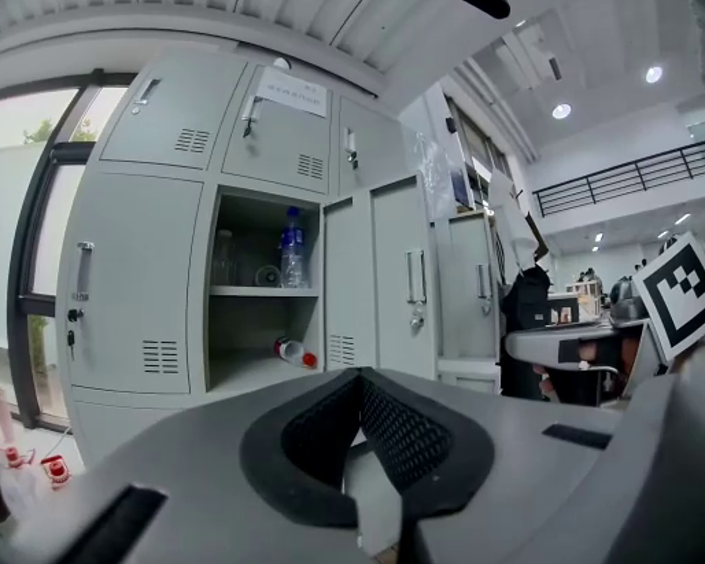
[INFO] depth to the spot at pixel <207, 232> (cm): 35
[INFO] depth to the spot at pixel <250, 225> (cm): 60
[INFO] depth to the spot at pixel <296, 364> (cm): 54
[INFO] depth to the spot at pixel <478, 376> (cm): 49
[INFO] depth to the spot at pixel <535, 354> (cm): 14
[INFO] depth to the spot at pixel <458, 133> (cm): 267
